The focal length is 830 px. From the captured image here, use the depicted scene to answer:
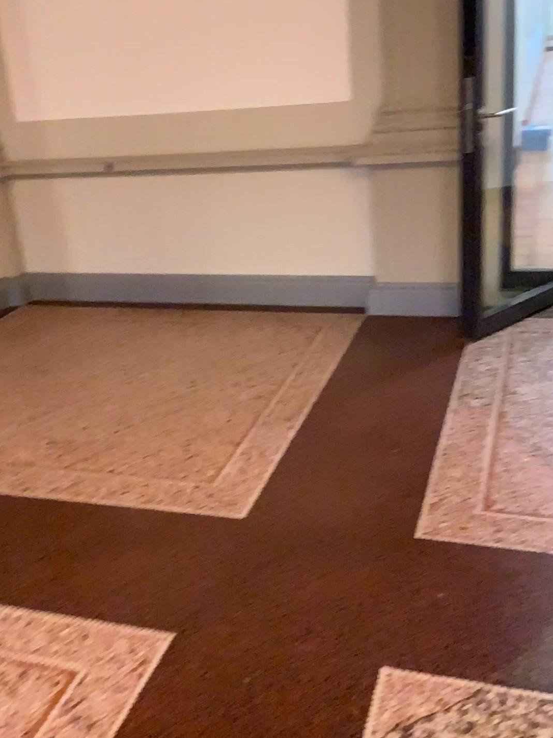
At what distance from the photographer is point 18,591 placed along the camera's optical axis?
2.46m

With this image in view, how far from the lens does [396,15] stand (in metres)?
3.93

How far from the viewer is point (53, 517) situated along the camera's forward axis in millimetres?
2839

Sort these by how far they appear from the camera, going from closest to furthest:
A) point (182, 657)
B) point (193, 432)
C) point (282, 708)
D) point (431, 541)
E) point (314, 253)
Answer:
point (282, 708), point (182, 657), point (431, 541), point (193, 432), point (314, 253)

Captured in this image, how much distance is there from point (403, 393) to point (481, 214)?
1.08 meters

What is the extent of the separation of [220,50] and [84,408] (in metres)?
2.05

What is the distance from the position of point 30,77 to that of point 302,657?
379 centimetres

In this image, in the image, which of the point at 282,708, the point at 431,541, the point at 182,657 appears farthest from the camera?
the point at 431,541

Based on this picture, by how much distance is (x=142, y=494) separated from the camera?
2958mm

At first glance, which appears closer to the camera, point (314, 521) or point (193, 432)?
point (314, 521)

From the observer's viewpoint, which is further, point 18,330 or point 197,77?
point 18,330

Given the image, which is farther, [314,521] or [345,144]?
[345,144]

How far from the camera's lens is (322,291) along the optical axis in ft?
15.1

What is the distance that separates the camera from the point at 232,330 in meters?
4.44

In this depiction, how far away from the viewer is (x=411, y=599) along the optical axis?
232 cm

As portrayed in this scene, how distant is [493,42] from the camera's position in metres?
4.00

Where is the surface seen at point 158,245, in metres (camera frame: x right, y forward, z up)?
(-0.70, 4.85, 0.73)

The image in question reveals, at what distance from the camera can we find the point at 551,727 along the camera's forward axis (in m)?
1.88

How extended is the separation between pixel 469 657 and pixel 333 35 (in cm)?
313

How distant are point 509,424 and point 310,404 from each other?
0.81m

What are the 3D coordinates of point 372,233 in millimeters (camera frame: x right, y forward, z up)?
(511, 4391, 719)

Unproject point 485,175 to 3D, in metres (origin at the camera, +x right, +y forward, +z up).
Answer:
(1.02, 4.04, 0.94)

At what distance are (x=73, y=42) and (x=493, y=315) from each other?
8.96 ft
